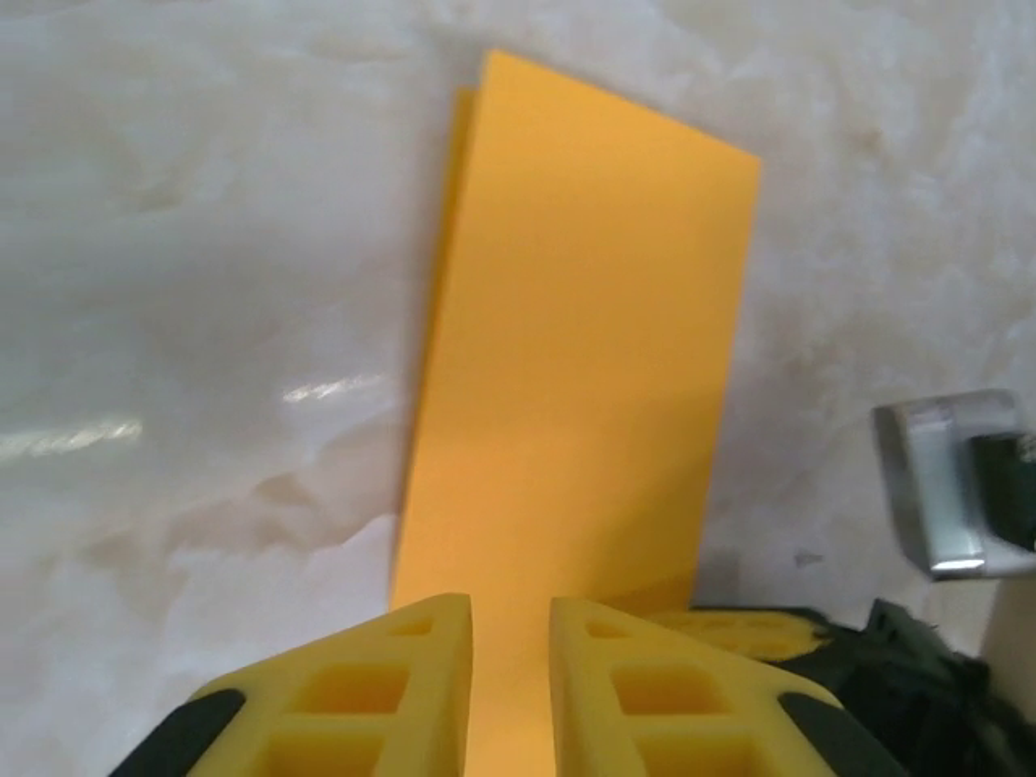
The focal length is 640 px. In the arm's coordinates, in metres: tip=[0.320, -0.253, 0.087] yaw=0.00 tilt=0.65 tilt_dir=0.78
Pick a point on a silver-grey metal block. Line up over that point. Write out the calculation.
Silver-grey metal block: pixel (957, 486)
Spot straight below the gripper: (373, 526)
Error right in the picture ≈ 0.092 m
Error up in the picture ≈ 0.016 m
Picture right, in the arm's axes = (cos(yaw), sin(yaw)) = (cos(0.00), sin(0.00)) = (1.000, 0.000)
Picture up, in the arm's axes = (-sin(yaw), cos(yaw)) = (0.000, 1.000)
Move = error right · picture right + error up · picture up = 0.092 · (1.000, 0.000) + 0.016 · (0.000, 1.000) = (0.092, 0.016) m
Goal = tip + move = (0.320, -0.253) + (0.092, 0.016) = (0.412, -0.237) m
Length of the move = √(0.092² + 0.016²) = 0.093 m
Lined up before the move (within 0.02 m)? 0.093 ≥ 0.02, so no
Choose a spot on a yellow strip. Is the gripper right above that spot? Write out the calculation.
Yellow strip: pixel (753, 628)
Spot straight below the gripper: (373, 526)
Error right in the picture ≈ 0.079 m
Error up in the picture ≈ -0.023 m
Picture right, in the arm's axes = (cos(yaw), sin(yaw)) = (cos(0.00), sin(0.00)) = (1.000, 0.000)
Picture up, in the arm's axes = (-sin(yaw), cos(yaw)) = (0.000, 1.000)
Move = error right · picture right + error up · picture up = 0.079 · (1.000, 0.000) + (-0.023) · (0.000, 1.000) = (0.079, -0.023) m
Goal = tip + move = (0.320, -0.253) + (0.079, -0.023) = (0.399, -0.276) m
Length of the move = √(0.079² + (-0.023)²) = 0.082 m
Lined up (within 0.02 m)? 0.082 ≥ 0.02, so no
